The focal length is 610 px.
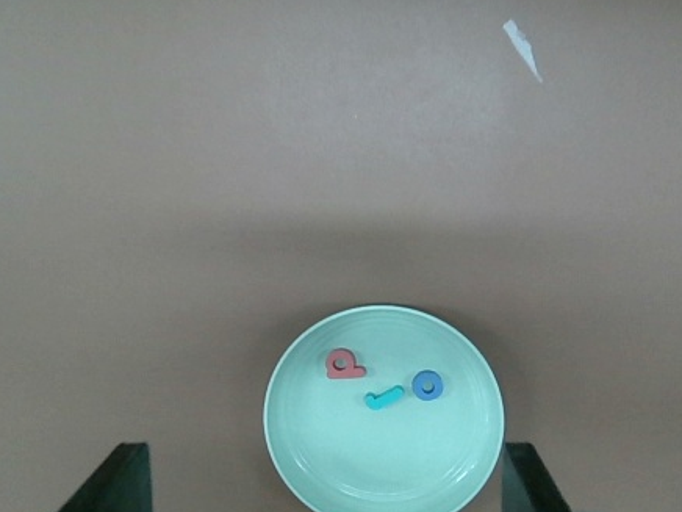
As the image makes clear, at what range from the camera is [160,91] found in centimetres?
50.4

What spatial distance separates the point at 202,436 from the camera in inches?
21.77

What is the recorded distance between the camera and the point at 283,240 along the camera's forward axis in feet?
1.692

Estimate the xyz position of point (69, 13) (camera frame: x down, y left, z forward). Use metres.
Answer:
(-0.202, 0.225, 0.501)

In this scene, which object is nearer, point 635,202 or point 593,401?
point 635,202

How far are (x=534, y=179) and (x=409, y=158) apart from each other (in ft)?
0.339

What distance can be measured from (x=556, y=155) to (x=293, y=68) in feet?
0.739

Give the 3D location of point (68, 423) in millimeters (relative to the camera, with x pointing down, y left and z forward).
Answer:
(151, 247, 564)

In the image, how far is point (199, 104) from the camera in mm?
503

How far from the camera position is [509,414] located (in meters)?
0.521

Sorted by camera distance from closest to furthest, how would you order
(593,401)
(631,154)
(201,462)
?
(631,154)
(593,401)
(201,462)

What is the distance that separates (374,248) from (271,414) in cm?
16.4

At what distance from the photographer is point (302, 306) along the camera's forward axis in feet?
1.718

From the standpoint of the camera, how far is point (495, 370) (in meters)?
0.517

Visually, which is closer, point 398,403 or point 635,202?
point 635,202

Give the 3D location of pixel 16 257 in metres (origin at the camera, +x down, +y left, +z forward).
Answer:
(0.001, 0.285, 0.542)

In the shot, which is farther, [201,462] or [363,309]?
[201,462]

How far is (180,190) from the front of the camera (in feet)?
1.696

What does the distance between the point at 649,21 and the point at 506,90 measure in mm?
123

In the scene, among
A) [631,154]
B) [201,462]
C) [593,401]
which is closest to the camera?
[631,154]

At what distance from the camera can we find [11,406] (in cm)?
56.7

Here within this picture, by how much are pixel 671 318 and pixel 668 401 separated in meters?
0.072

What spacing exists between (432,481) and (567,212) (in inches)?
10.10
